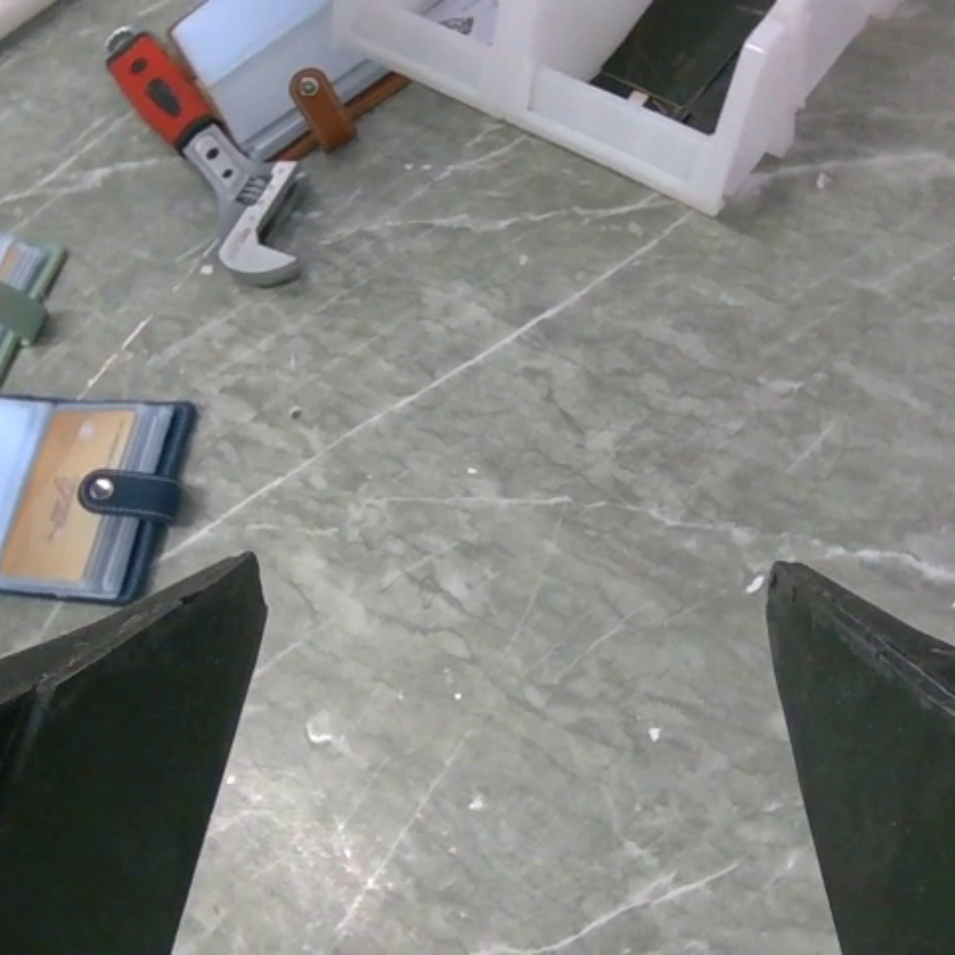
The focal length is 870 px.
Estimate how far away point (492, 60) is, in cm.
40.0
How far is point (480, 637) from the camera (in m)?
0.351
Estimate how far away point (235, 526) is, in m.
0.399
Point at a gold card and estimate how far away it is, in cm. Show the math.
Pixel: (44, 552)
Edge pixels: (37, 578), (93, 410)
Size in pixels = sqrt((93 - 37)^2 + (578 - 410)^2) = 177 px
Actual size ≈ 8.5 cm
Depth = focal length * actual size / size in pixels = 870 * 8.5 / 177 = 41.8 cm
